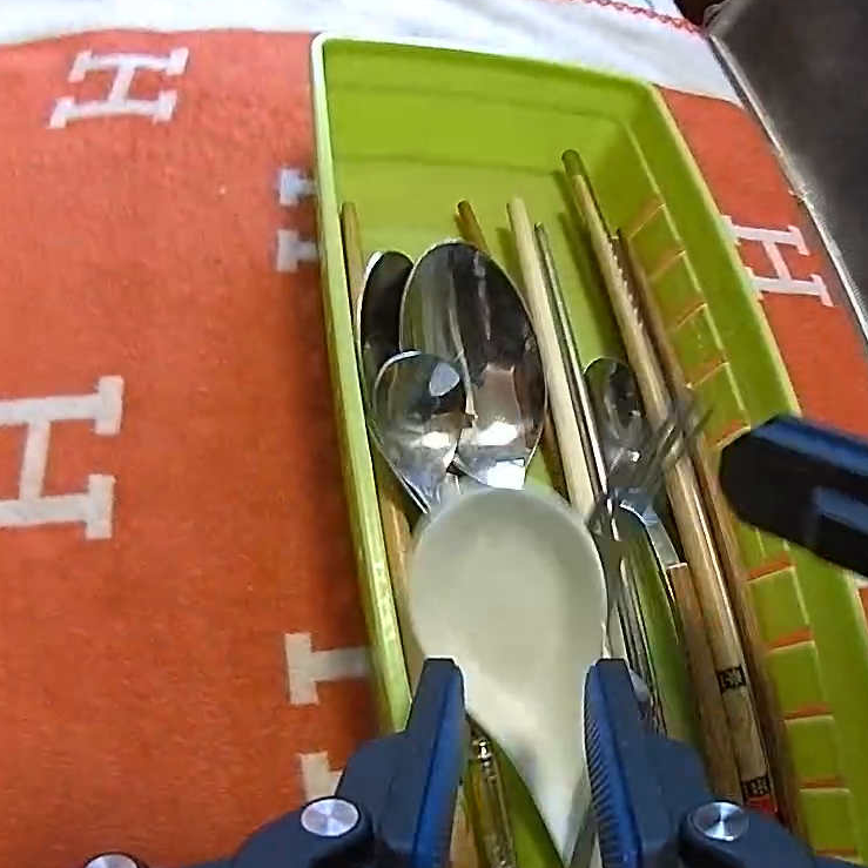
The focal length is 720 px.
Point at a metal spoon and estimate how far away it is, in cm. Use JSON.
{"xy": [421, 412], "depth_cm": 17.0}
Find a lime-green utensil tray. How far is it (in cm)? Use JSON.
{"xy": [421, 132], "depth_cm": 21.7}
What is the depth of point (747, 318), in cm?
19.1
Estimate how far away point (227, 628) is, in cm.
15.9
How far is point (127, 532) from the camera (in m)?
0.158
